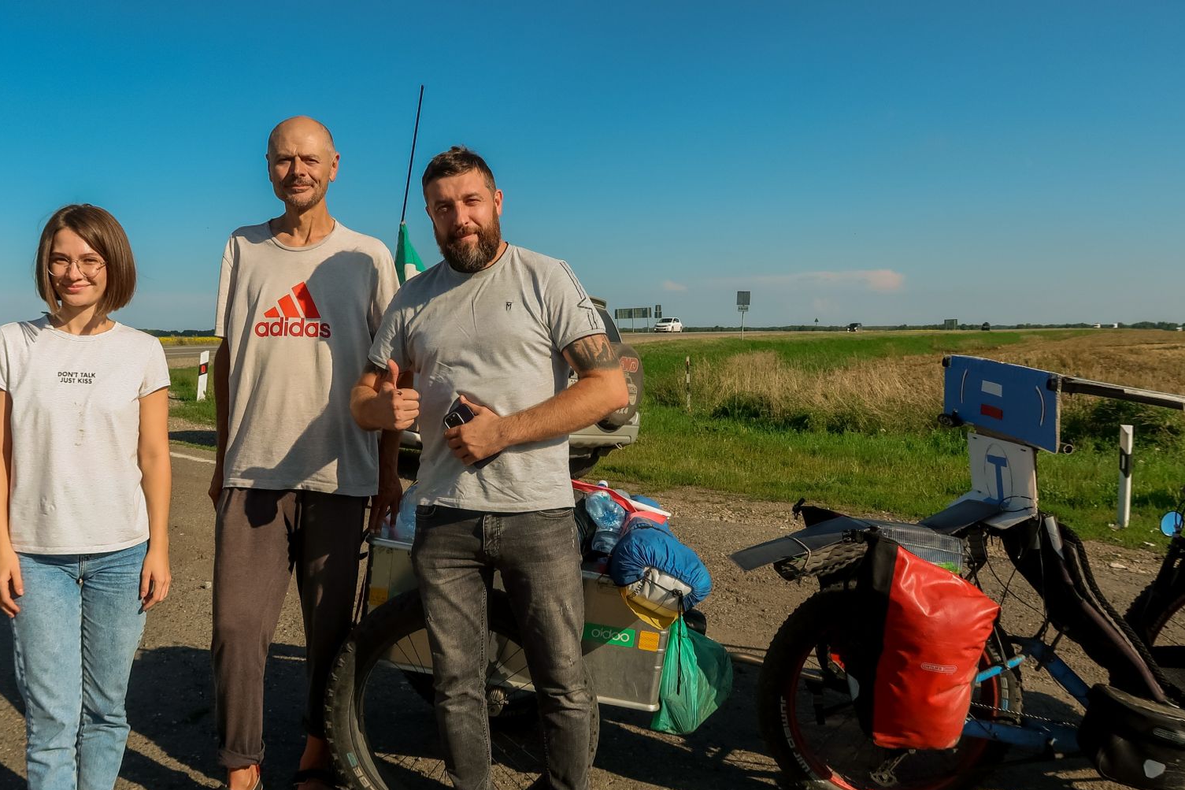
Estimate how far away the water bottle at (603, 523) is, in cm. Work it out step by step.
Opposite edges: (603, 491), (603, 555)
True size ≈ 23.1 cm
Size in the image = 555 − 491 = 64 px
Focal length ≈ 930 px
Distance = focal length × true size / size in the image = 930 × 23.1 / 64 = 335.7 cm
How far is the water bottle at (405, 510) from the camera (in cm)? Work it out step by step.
Opposite edges: (411, 484), (402, 542)
True size ≈ 21.3 cm
Size in the image = √((411 − 402)² + (542 − 484)²) = 59 px
Distance = focal length × true size / size in the image = 930 × 21.3 / 59 = 335.7 cm
